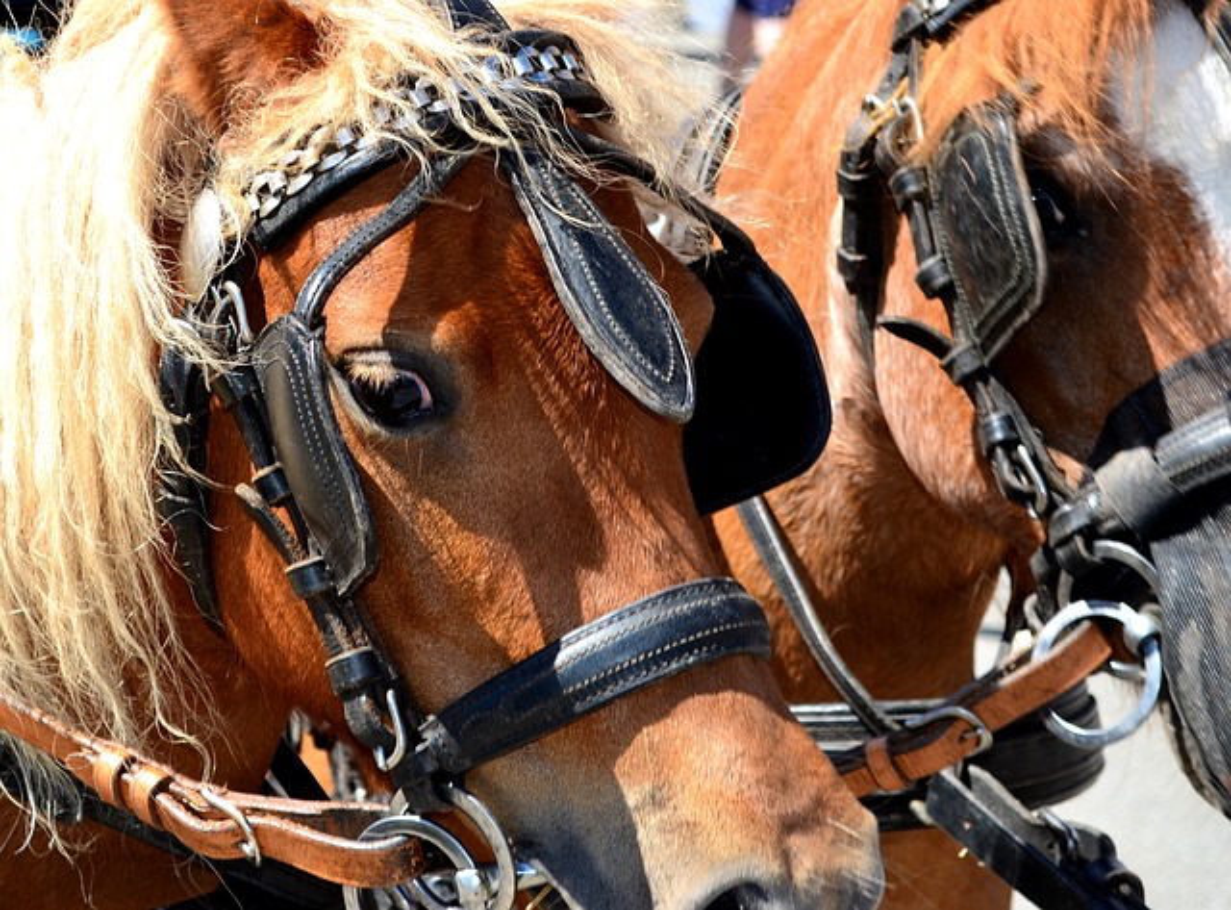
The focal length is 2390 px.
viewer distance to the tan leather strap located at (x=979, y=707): 1.384 m
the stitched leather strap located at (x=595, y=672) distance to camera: 1.019 m
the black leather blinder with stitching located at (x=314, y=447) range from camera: 1.025 m
